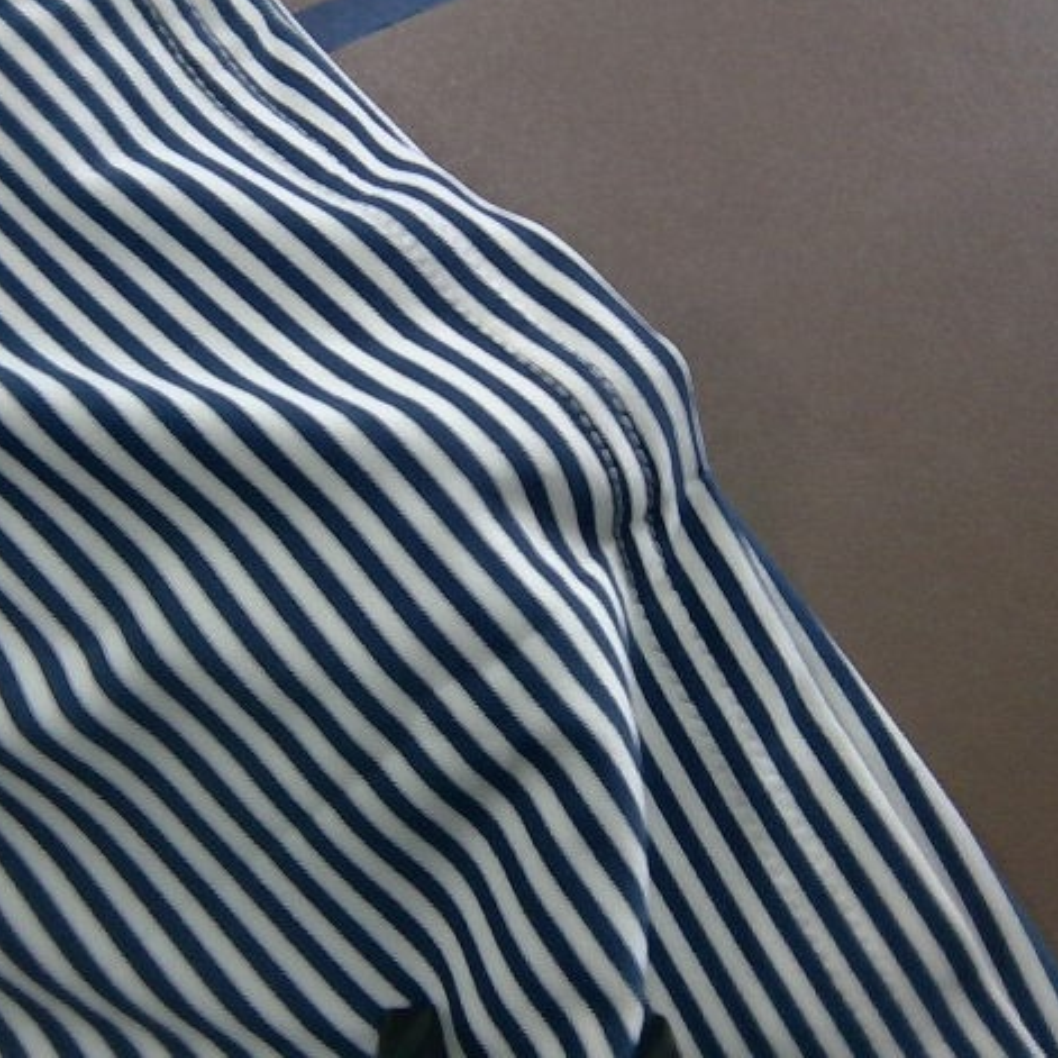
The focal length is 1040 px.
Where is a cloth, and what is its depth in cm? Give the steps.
Pixel: (261, 643)
Opposite edges: (412, 144), (412, 1007)
Size in the image = 1007 - 144 = 863 px
Real size ≈ 13.9 cm
Distance from the camera = focal length · real size / size in the image = 1040 · 13.9 / 863 = 16.8 cm
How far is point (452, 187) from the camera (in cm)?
17.7
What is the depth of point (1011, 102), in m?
0.185
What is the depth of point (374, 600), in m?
0.155
